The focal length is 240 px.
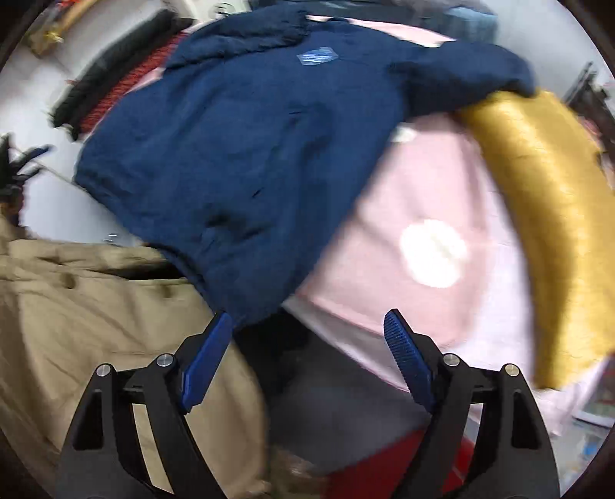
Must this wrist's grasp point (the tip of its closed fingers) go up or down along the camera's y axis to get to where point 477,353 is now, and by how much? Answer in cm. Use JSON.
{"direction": "down", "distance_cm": 5.9}

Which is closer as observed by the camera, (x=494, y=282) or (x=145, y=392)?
(x=145, y=392)

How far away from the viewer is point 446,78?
0.199m

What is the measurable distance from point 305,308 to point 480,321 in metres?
0.173

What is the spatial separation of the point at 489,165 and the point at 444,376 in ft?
0.918

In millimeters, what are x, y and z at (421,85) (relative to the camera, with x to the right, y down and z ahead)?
(148, -214, 227)

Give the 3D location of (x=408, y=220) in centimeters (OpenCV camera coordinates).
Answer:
(10.6, -3.1, 23.5)

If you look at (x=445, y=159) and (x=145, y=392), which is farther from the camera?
(x=445, y=159)

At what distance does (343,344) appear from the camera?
22.0cm

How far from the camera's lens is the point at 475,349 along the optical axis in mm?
163

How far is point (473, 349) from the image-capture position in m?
0.164

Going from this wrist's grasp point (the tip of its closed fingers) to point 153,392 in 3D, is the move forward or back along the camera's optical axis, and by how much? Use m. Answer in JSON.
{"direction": "back", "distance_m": 0.075}

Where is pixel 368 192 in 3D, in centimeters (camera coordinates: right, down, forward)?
(6.6, -6.4, 25.2)

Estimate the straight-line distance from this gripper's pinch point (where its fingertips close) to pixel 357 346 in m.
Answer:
0.111

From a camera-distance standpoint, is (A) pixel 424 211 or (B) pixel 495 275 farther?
(A) pixel 424 211

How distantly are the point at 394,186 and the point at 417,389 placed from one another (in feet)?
0.730

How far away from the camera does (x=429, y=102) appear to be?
239 millimetres

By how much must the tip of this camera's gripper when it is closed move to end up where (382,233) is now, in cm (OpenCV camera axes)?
(7.5, -5.4, 10.7)

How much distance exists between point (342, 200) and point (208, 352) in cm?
18.5

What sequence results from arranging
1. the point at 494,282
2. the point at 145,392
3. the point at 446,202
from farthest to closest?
the point at 446,202, the point at 494,282, the point at 145,392

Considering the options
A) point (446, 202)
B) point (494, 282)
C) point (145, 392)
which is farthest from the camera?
point (446, 202)

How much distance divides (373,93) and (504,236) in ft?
0.768

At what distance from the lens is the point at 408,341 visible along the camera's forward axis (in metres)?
0.087

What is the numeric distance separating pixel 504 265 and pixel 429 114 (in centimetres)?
22.4

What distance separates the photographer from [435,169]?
0.243m

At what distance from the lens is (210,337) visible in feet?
0.286

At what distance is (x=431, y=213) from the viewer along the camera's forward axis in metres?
0.232
